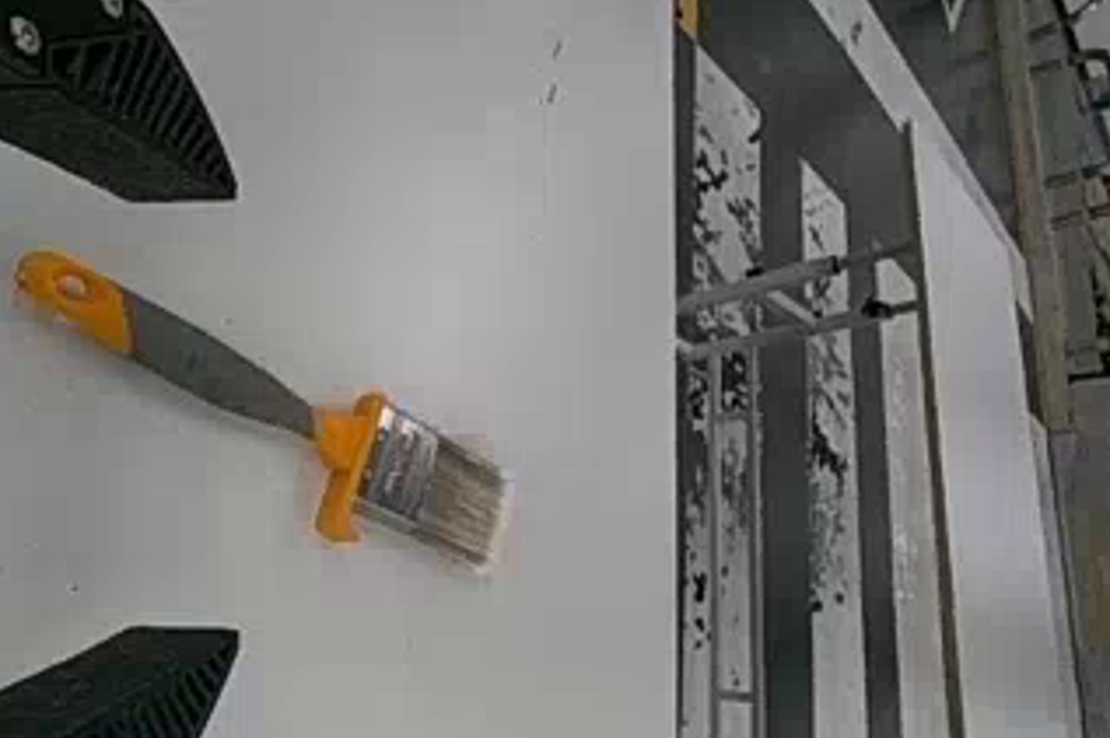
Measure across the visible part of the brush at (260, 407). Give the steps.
Physical span ≈ 23.0 cm
Edges: (23, 259), (495, 554)
Apparent span = sqrt((495 - 23)^2 + (554 - 259)^2) = 557 px
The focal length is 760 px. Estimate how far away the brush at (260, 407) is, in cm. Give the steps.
Distance from the camera = focal length * physical span / apparent span = 760 * 23.0 / 557 = 31.4 cm
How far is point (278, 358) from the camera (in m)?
0.321
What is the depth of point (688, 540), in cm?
190.7
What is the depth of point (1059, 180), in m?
6.183
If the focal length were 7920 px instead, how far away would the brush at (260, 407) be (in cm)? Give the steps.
Distance from the camera = focal length * physical span / apparent span = 7920 * 23.0 / 557 = 327.0 cm
